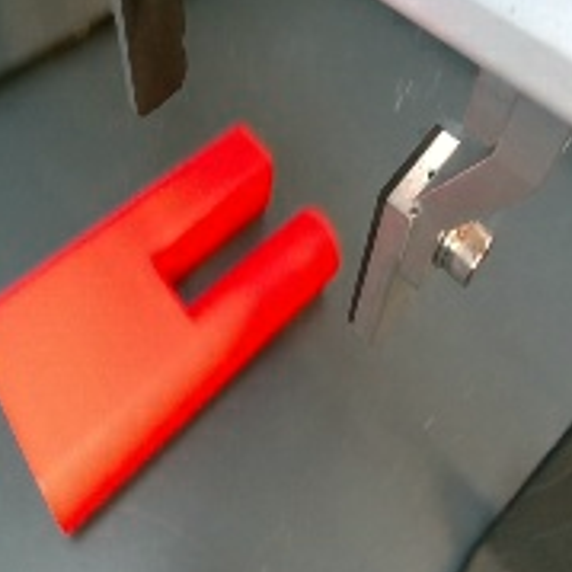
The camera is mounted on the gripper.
depth reading for pixel [260, 209] - 17.8 cm.
more distant of pixel [381, 247] / pixel [448, 388] - Pixel [448, 388].
dist pixel [78, 548] to pixel [110, 340] - 4.2 cm.
